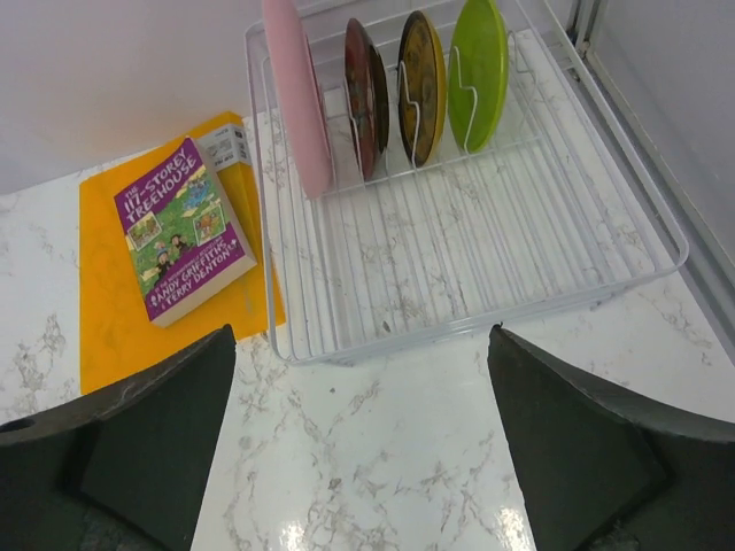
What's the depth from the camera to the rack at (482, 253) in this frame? 46.0 centimeters
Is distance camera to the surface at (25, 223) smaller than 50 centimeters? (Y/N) N
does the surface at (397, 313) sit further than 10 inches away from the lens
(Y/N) Y
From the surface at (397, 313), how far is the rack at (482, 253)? 10.8 centimeters
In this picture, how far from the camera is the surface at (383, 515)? 37.9 centimeters
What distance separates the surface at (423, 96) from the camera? 43.1 centimeters
